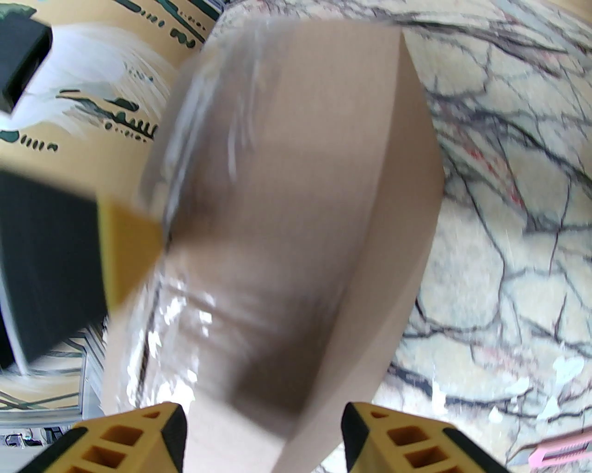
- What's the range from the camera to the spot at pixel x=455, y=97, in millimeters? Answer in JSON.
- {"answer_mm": 211}
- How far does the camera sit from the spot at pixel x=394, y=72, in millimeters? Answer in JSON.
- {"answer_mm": 83}
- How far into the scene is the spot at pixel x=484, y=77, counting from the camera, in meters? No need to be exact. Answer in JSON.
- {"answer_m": 0.19}
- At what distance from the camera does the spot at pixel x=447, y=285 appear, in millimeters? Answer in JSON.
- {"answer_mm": 204}
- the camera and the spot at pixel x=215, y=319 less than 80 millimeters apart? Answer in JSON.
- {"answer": false}
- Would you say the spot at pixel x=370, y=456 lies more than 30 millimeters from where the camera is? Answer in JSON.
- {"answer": true}
